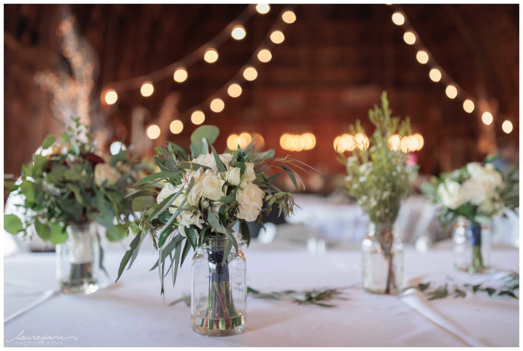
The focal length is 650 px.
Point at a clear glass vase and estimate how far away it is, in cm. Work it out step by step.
Location: (218, 289)
Edges: (217, 336), (219, 235)
Size in the image = sqrt((219 - 217)^2 + (336 - 235)^2) = 101 px
Actual size ≈ 17.4 cm
Distance from the camera = focal length * actual size / size in the image = 650 * 17.4 / 101 = 112.0 cm
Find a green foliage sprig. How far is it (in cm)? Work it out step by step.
Location: (379, 167)
Edges: (377, 222), (384, 91)
Size in the image = sqrt((384 - 377)^2 + (222 - 91)^2) = 131 px
Actual size ≈ 27.6 cm
Distance from the camera = focal length * actual size / size in the image = 650 * 27.6 / 131 = 136.9 cm
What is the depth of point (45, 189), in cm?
135.3
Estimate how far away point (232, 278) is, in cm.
113.0
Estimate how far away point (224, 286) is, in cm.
111.8
